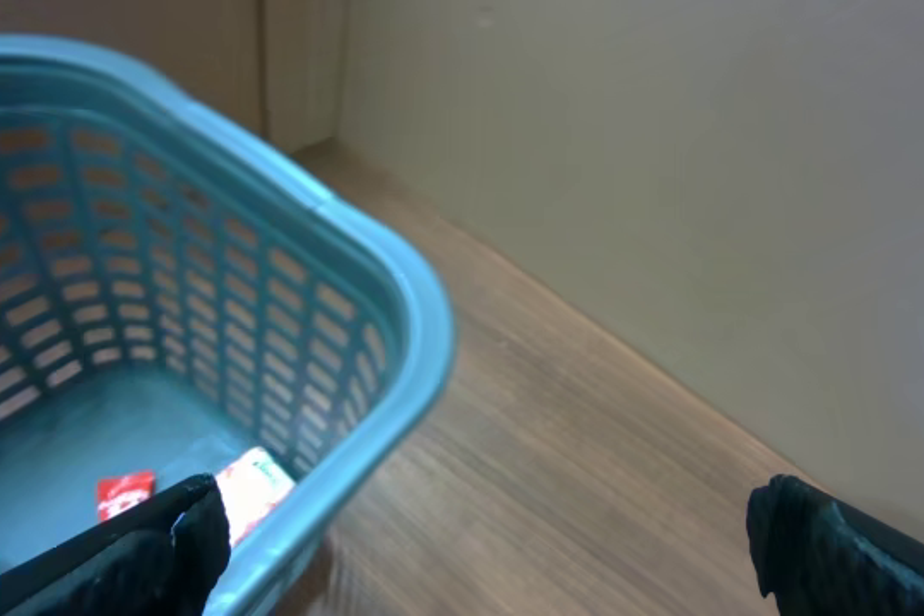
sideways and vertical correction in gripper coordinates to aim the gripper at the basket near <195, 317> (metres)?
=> 0.207 metres to the left; 0.100 metres down
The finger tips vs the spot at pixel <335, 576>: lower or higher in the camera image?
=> Higher
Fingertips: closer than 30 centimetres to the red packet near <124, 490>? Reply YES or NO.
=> NO
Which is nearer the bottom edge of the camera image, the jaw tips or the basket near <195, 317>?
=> The jaw tips
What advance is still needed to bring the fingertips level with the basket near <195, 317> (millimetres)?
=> Approx. 267 millimetres
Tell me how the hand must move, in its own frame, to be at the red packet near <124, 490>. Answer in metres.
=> 0.257 metres to the left; 0.207 metres down; 0.214 metres forward
